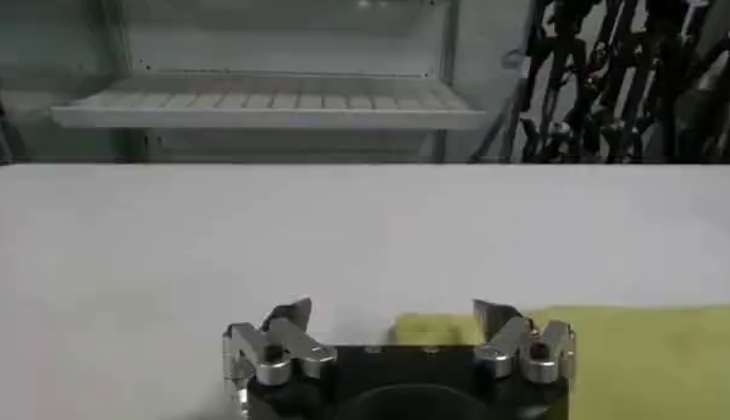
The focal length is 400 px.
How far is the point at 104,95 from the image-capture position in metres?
0.90

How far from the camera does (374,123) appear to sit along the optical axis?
86.5 cm

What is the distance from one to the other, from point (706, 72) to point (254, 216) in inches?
57.13

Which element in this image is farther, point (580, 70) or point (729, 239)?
point (580, 70)

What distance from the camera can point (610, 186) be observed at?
1.390 ft

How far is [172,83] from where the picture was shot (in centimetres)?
100.2

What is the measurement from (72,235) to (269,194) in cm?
15.3

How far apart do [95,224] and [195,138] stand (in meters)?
0.92

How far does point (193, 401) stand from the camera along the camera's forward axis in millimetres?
189

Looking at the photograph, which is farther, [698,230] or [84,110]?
[84,110]

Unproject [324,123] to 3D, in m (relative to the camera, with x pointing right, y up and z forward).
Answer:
(-0.086, 0.182, 0.856)

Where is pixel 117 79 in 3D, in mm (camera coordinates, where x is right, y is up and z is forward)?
(-633, 333, 1032)

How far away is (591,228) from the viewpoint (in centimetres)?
34.4

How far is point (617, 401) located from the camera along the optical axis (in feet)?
0.64

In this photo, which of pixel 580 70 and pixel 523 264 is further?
pixel 580 70

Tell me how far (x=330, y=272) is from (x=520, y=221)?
7.00 inches

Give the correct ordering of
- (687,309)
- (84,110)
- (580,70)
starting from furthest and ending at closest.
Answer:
1. (580,70)
2. (84,110)
3. (687,309)

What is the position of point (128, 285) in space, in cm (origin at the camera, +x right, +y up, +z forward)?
(-15.1, -4.8, 25.8)

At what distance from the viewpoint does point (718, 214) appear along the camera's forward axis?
37.9 cm

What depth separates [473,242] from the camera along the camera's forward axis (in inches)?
12.55

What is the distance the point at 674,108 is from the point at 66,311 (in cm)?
149.9

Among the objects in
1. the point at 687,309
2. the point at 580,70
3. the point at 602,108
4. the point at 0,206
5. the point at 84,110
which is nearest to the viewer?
the point at 687,309

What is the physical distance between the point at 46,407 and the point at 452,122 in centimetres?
81.8
